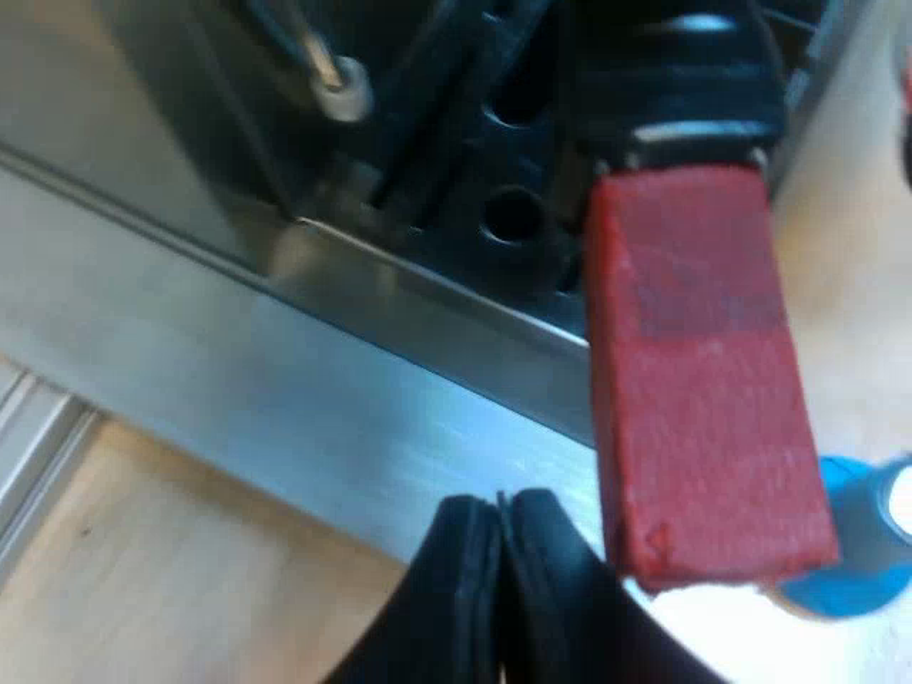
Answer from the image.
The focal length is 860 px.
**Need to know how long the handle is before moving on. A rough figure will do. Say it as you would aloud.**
forty-four millimetres

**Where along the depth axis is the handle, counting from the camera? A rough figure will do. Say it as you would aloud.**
eighty-six millimetres

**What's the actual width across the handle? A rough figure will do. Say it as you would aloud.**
twenty-one millimetres

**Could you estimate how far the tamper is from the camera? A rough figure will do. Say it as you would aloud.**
two hundred fifty-one millimetres

